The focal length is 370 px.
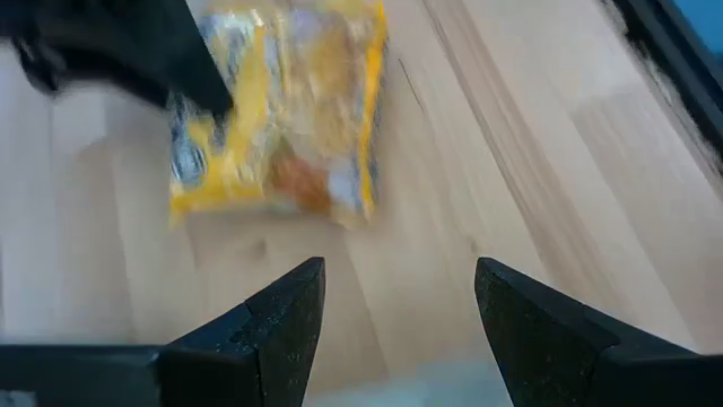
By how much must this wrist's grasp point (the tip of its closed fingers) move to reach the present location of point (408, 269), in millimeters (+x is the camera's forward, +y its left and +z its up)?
(90, -14, -15)

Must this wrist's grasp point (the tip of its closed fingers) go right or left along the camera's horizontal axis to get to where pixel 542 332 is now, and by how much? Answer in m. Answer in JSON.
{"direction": "right", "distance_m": 0.025}

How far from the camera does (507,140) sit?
8.11 inches

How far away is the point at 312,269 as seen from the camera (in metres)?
0.10

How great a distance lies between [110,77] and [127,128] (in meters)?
0.08

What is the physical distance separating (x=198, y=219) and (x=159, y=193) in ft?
0.12

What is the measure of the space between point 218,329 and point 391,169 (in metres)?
0.16

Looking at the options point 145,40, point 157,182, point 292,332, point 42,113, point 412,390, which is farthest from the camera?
point 42,113

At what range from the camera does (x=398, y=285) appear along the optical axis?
199 mm

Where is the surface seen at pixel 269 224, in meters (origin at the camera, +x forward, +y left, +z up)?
(0.222, 0.058, -0.010)

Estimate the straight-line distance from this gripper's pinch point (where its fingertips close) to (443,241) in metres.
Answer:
0.10

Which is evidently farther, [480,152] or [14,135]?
[14,135]

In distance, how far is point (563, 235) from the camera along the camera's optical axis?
19.0cm

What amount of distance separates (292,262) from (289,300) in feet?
0.46

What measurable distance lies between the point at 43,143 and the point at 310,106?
0.748 ft

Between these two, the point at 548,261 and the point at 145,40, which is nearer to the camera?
the point at 145,40

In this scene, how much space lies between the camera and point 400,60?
0.23 m

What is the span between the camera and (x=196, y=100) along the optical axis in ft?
0.57

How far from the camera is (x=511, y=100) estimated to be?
0.21 metres

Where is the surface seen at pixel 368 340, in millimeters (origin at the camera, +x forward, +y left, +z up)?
(195, -2, -71)

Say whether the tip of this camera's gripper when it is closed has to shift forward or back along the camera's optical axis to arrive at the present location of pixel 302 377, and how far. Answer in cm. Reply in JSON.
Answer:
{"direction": "back", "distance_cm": 2.6}

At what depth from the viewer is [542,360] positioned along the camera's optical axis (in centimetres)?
7.1

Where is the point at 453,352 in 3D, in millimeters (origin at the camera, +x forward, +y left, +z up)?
(187, -46, -74)

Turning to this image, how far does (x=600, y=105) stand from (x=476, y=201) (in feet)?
0.29

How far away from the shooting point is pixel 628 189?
0.19 meters

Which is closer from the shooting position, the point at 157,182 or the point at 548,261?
the point at 548,261

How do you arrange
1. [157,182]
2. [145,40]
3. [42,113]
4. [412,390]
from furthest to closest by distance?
[42,113] > [157,182] > [412,390] > [145,40]
